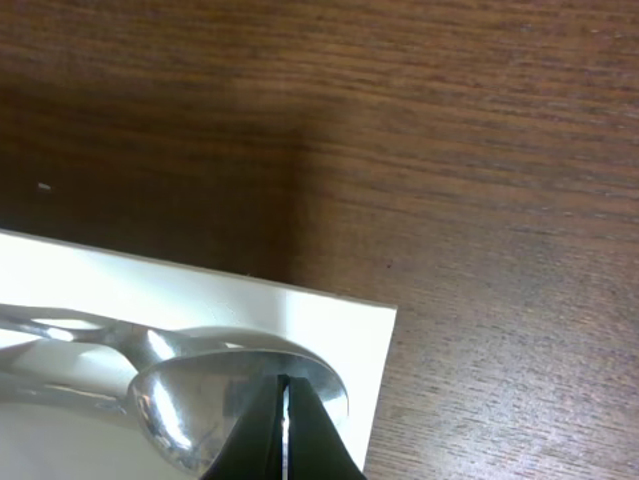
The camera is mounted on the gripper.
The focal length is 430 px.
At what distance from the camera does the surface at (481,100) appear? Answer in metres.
The depth is 0.14 m.
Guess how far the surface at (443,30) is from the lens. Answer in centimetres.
Close to 13 cm.
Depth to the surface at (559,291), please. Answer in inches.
Looks like 6 in.
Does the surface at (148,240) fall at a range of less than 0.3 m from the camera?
Yep
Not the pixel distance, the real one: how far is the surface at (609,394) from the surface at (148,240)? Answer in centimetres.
approx 18 cm
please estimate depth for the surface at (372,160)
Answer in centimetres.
Roughly 15 cm.
